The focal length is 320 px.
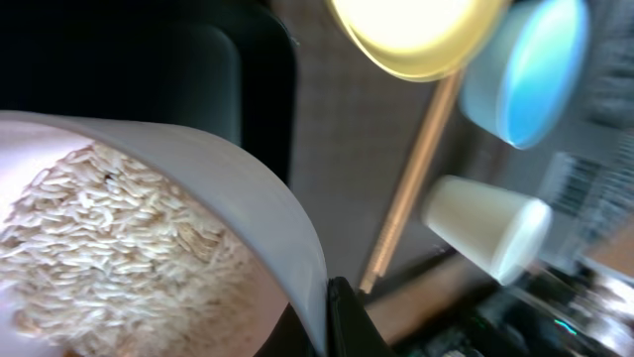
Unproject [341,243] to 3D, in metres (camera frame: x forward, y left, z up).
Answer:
(0.267, -0.018, -0.053)

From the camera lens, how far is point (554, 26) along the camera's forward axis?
275 mm

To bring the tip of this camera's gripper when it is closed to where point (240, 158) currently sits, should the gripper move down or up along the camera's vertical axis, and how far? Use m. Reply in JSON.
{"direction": "up", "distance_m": 0.040}

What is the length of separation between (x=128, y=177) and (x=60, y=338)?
0.221 ft

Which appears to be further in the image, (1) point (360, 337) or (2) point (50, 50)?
(2) point (50, 50)

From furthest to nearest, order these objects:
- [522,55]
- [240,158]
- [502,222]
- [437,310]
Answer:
1. [437,310]
2. [522,55]
3. [502,222]
4. [240,158]

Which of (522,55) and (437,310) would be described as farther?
(437,310)

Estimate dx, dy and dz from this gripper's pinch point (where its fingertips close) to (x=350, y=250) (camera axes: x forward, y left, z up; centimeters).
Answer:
(18.2, -2.8, -2.7)

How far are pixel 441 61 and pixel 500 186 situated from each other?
0.234 metres

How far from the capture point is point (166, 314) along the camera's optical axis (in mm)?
131

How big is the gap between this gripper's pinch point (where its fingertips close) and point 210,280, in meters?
0.056

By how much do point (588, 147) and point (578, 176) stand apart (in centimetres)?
3.1

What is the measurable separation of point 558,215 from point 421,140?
0.201m

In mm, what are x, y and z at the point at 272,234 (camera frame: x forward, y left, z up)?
(76, 11, -13)

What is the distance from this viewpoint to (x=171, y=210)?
0.120 metres

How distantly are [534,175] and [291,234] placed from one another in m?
0.372

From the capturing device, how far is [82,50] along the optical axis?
124 mm

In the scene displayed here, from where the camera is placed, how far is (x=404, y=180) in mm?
288

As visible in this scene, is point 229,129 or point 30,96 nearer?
point 30,96

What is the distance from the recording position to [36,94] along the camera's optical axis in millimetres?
120

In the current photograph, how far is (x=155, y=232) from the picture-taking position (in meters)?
0.121

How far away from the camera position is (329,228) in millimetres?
251

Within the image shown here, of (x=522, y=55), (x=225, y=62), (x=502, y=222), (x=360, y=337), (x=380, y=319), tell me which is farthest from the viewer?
(x=380, y=319)

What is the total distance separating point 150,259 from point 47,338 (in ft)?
0.145

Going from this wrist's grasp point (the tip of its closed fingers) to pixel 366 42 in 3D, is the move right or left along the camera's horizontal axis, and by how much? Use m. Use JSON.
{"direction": "right", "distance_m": 0.030}

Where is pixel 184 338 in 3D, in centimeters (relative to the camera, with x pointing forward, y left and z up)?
(13.3, 5.6, -6.7)

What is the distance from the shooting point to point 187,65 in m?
0.149
